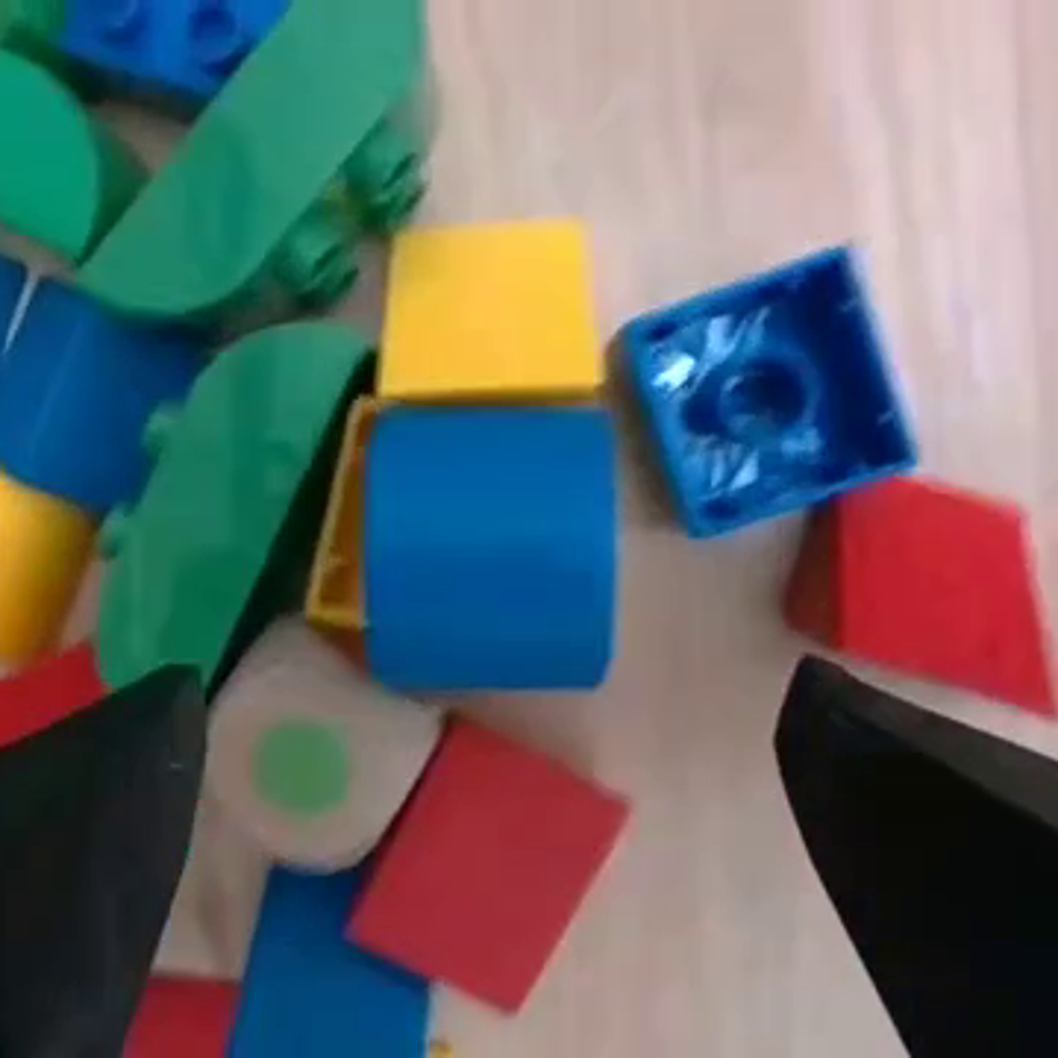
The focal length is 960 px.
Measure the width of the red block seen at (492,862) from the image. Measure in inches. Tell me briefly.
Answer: About 1.2 inches, judging by the image.
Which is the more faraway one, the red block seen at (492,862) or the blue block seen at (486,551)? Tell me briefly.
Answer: Probably the red block.
